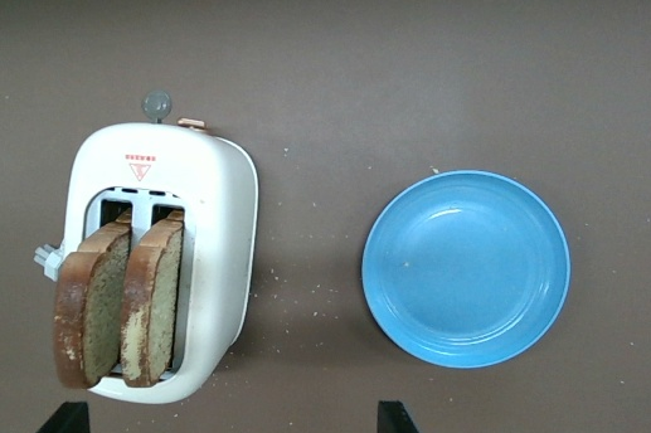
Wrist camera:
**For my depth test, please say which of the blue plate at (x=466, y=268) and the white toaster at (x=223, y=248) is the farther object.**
the blue plate

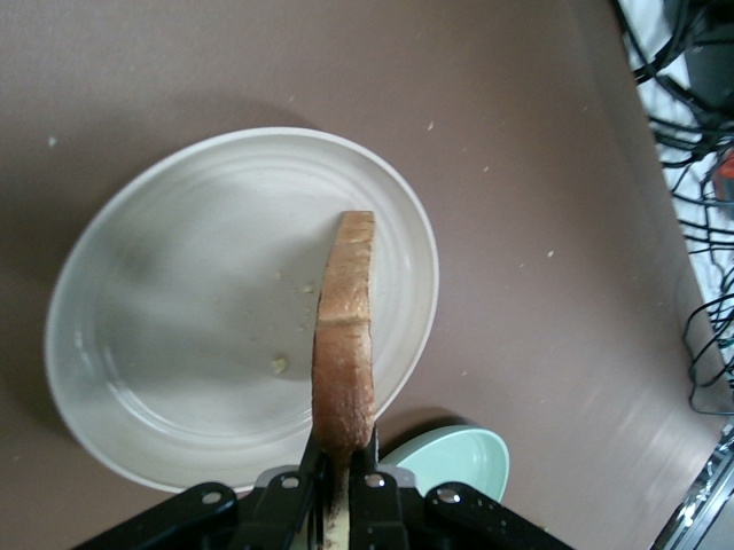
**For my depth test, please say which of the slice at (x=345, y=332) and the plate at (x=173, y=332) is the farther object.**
the plate

